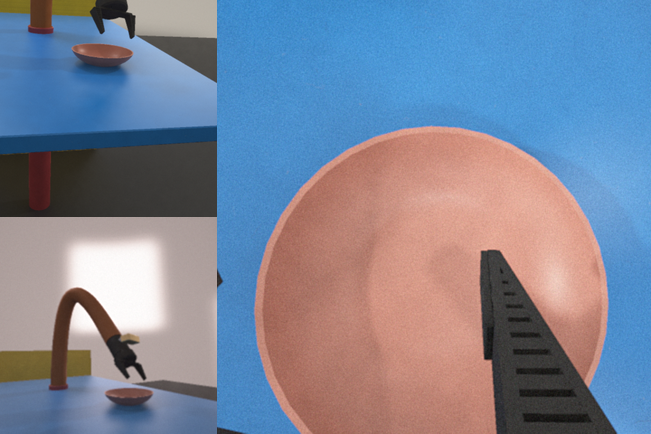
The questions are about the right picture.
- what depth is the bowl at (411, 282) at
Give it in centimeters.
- roughly 18 cm
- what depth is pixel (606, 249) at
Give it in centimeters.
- roughly 20 cm
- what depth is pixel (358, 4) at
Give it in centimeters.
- roughly 22 cm
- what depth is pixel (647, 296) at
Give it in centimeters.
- roughly 20 cm
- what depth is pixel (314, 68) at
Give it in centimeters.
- roughly 21 cm
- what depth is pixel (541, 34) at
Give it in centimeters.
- roughly 22 cm
